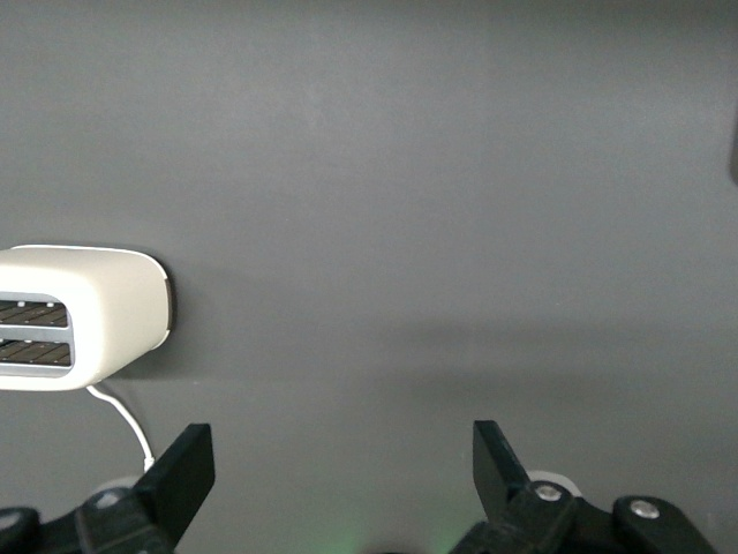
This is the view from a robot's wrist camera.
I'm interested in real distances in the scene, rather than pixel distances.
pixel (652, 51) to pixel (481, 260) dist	31.6 cm
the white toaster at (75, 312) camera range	43.4 cm
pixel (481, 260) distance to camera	57.7 cm
